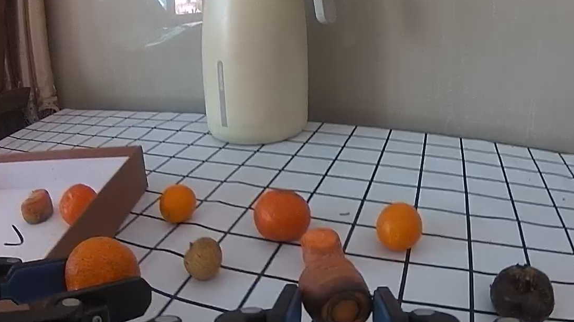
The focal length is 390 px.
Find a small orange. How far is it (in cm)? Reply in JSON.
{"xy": [397, 223], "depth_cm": 27.8}
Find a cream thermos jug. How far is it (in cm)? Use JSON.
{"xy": [255, 56], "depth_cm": 41.6}
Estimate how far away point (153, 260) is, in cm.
27.0
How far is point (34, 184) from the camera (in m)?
0.352
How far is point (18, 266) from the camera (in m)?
0.131
